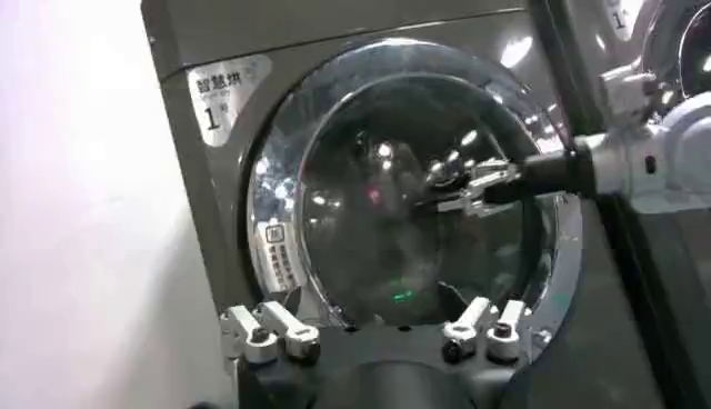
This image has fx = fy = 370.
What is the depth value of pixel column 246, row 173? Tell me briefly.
About 52.7 cm from the camera.
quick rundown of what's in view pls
A dark grey front-loading machine with a round, chrome-rimmed glass door fills most of the view, with a label showing Chinese text and the number 1 at its upper left. A robot arm with a metal gripper reaches in from the right in front of the glass, and part of a second similar machine shows at the right edge. The camera's own gripper is at the bottom, and the left side is a bright white area.
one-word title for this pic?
Laundry
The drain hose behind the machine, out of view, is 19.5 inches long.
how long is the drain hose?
The drain hose is 19.5 inches long.
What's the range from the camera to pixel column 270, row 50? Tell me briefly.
It's roughly 55.4 cm from the lens.
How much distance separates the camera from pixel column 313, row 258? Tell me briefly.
54.0 cm from the camera.
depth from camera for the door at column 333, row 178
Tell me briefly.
Roughly 57.4 cm.
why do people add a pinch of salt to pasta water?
It seasons the pasta as it cooks.
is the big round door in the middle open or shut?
It looks shut.
